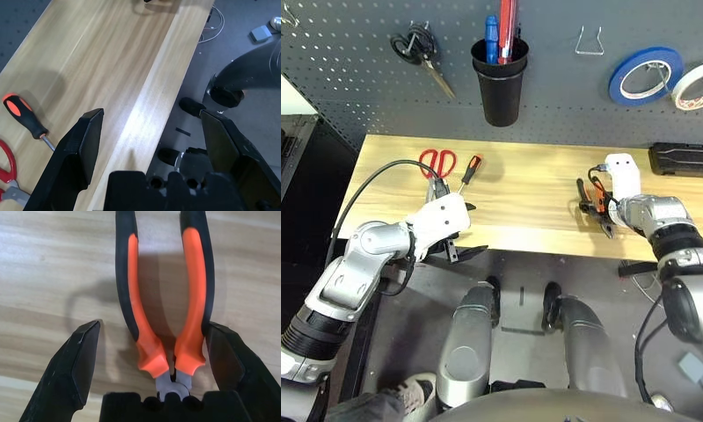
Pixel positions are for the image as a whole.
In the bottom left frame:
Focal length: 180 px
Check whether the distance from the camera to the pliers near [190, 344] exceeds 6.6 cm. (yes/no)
Yes.
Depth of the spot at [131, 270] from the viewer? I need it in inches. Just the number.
4.3
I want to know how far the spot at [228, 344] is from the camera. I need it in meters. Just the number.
0.092
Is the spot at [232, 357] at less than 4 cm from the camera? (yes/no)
No.
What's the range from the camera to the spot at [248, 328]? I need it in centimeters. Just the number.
12.7
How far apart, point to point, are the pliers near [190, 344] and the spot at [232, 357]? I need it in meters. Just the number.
0.031
